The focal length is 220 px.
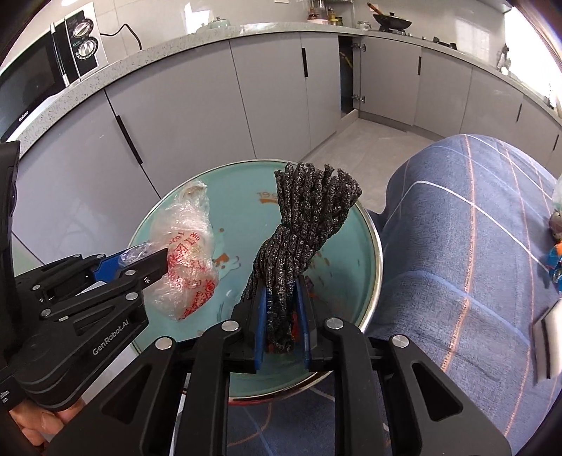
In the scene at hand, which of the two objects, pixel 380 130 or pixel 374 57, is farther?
pixel 380 130

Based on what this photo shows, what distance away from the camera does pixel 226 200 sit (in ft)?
0.834

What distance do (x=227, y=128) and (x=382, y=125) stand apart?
1.417m

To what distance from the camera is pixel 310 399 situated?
0.344 ft

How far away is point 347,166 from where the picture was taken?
3.809 feet

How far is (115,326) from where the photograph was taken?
0.226 ft

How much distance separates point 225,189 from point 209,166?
1.590 ft

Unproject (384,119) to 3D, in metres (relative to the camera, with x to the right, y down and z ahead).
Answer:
(0.853, -0.891, 1.426)

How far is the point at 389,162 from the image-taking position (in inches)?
45.93

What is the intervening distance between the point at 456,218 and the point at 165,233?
0.223 m

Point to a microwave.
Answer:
[35,81]

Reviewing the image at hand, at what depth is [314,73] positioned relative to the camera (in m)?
0.838

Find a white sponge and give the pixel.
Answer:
(548, 337)

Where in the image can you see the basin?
[351,253]

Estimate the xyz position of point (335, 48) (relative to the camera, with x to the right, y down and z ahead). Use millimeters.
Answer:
(314, -1002, 846)

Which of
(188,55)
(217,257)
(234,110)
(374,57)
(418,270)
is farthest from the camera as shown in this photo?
(374,57)

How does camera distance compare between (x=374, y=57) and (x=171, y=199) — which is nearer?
(x=171, y=199)

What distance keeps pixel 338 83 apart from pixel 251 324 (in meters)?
1.374

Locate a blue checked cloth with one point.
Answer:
[474,246]

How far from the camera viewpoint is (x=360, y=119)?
155.7cm

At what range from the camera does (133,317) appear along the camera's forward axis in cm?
8.2
